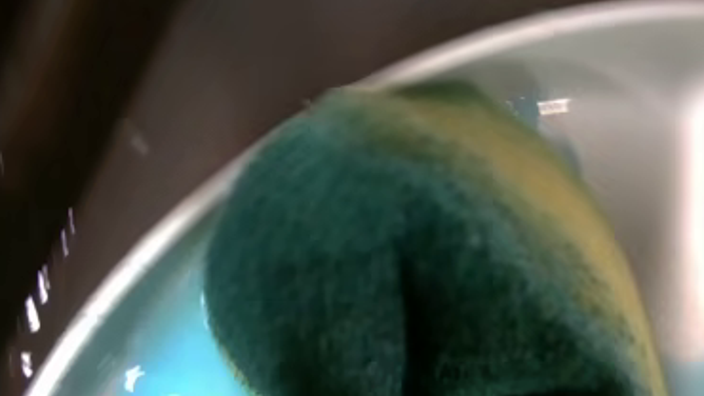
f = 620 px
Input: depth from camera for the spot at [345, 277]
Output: Around 75 mm.
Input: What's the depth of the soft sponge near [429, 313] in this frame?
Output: Around 76 mm.
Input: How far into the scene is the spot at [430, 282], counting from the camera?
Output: Around 76 mm.
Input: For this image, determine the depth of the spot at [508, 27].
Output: Around 89 mm.
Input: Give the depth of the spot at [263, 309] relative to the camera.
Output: Around 77 mm.
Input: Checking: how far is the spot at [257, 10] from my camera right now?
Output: Around 83 mm.
